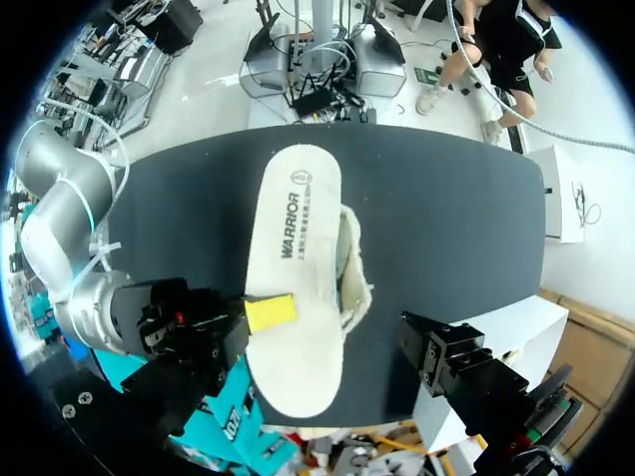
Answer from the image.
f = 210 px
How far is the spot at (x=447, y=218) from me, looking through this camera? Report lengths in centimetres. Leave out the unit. 32.7
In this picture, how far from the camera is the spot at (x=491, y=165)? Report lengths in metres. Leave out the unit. 0.314
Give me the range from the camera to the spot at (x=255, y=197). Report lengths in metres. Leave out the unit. 0.337
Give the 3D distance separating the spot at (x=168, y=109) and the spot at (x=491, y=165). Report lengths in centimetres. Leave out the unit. 180.6
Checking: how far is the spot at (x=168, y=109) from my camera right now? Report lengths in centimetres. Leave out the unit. 103.1
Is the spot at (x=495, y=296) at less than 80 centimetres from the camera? yes
